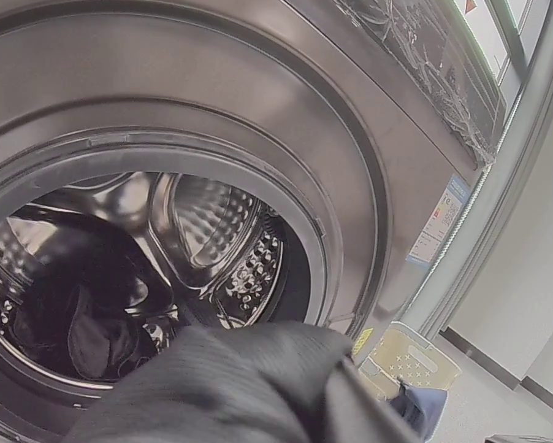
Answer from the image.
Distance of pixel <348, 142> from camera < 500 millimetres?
Yes.

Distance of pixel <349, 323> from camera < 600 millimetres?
Yes.

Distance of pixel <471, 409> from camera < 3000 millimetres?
Yes.

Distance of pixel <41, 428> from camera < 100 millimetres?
No.

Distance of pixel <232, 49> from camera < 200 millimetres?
Yes.

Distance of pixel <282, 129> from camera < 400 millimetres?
Yes.

